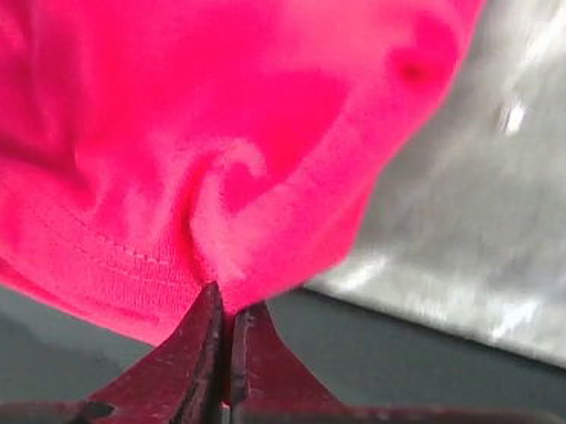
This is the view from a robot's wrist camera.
[request] How much distance separates the camera from pixel 421,34, in mm?
[reply] 153mm
[request] How much distance separates the camera from pixel 362,55, in mm?
[reply] 155mm
[request] How much distance separates the camera from pixel 356,264, in mm?
[reply] 201mm
[request] How much distance separates the camera from pixel 524,287, in mm?
[reply] 189mm
[request] How much distance separates the camera from pixel 563,25, in mm?
[reply] 155mm
